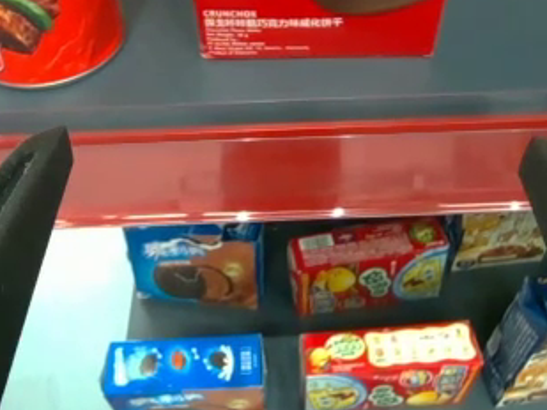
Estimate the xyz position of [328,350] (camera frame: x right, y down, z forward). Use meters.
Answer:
(0.046, 0.120, 0.489)

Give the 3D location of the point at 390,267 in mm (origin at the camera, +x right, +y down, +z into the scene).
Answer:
(109, 58, 548)

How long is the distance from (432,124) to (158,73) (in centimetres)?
10.3

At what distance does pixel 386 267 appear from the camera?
548 millimetres

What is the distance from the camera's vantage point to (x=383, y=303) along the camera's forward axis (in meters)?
0.585

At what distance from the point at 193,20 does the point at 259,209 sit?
87 millimetres

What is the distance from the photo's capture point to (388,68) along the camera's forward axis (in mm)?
217

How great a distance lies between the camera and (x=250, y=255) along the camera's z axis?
0.553m

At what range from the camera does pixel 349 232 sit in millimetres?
541

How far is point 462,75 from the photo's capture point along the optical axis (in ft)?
0.704

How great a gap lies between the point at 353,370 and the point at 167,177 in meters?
0.321

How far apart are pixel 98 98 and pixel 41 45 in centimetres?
2.7

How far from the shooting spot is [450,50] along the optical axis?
224 millimetres

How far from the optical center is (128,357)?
0.481m

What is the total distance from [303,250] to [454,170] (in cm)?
33.1

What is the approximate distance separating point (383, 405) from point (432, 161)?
1.211 ft

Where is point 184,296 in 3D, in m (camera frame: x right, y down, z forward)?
(-0.089, 0.092, 0.593)

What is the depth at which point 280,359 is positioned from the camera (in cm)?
55.0

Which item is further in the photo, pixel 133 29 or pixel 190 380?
pixel 190 380

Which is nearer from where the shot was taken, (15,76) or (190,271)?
(15,76)

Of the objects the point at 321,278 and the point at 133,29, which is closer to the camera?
the point at 133,29
